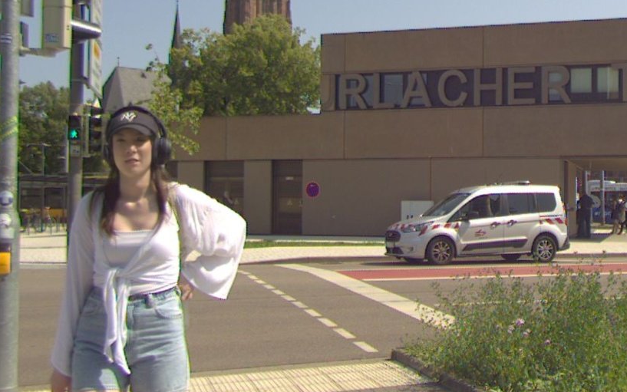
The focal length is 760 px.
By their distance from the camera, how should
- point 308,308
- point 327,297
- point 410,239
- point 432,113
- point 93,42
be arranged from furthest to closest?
point 432,113
point 93,42
point 410,239
point 327,297
point 308,308

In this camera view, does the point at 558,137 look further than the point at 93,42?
Yes

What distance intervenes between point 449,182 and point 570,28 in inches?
270

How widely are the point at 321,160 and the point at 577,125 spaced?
9845 mm

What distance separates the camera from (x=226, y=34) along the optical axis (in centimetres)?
7797

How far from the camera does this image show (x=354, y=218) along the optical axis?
28960 millimetres

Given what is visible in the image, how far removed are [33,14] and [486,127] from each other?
74.8 ft

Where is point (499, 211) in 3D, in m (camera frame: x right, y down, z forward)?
(4.26, 0.35, 16.94)

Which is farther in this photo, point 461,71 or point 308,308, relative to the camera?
point 461,71

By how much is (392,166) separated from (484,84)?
450cm

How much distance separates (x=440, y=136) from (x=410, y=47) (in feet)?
11.2

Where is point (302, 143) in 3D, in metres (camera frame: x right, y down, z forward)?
(-0.35, -1.97, 29.79)

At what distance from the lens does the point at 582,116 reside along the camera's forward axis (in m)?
25.3

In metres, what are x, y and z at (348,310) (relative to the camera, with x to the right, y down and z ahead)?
(0.43, 1.35, 9.36)

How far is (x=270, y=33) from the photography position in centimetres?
7977

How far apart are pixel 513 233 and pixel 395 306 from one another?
327 inches

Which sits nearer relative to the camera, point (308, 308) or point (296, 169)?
point (308, 308)

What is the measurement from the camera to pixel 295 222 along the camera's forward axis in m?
30.1

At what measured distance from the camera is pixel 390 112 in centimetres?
2831

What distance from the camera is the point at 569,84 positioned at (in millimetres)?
25840

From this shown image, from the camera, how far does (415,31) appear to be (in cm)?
2798

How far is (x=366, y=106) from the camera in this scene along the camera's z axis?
28.8 meters

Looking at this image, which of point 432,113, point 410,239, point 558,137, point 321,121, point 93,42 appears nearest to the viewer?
point 410,239
